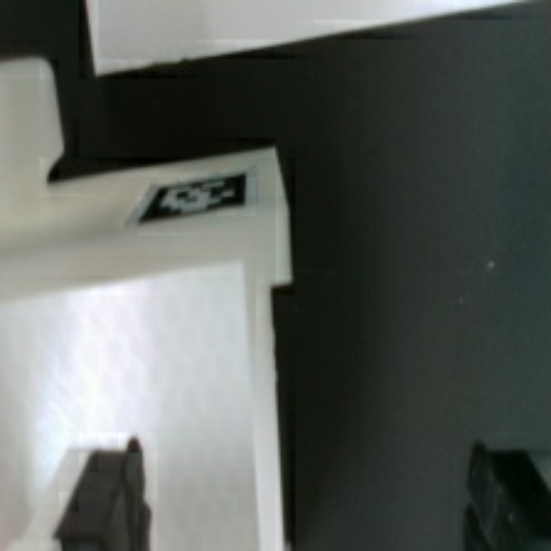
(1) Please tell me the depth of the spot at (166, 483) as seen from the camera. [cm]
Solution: 12
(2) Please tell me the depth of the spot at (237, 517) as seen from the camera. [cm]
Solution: 13
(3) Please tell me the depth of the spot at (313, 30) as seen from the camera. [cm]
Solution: 10
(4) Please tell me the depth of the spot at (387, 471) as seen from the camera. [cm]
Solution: 13
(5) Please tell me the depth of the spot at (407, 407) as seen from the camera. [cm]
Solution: 12
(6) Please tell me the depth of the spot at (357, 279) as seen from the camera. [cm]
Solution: 12
